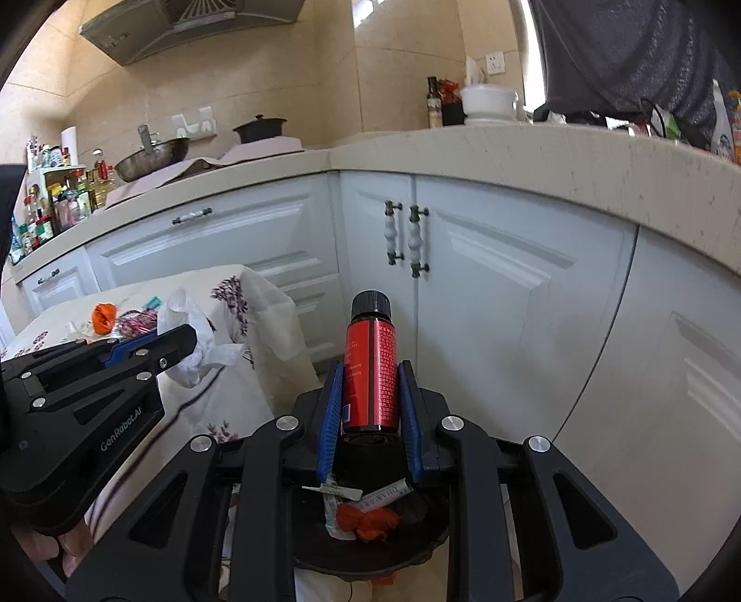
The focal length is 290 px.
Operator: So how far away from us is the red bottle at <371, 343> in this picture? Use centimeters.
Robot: ~11.9 cm
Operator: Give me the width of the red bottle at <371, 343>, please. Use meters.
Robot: ~0.022 m
